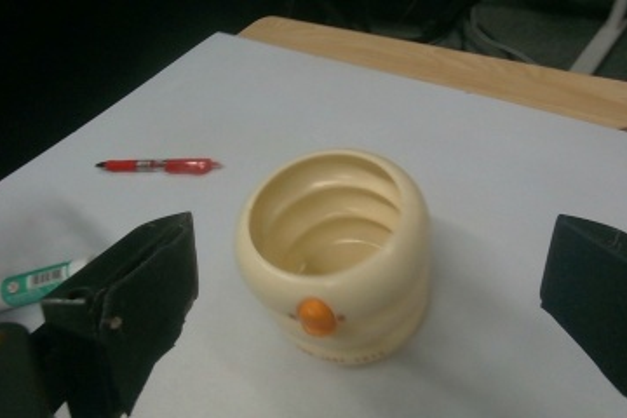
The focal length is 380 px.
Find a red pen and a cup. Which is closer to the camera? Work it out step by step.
Red pen: at (178, 166), depth ~ 37.9 cm
Cup: at (331, 232), depth ~ 25.9 cm
Comparison: 25.9 < 37.9
Closer: cup
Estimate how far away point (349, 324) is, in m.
0.177
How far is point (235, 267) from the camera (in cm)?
29.8
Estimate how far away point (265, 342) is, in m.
0.255
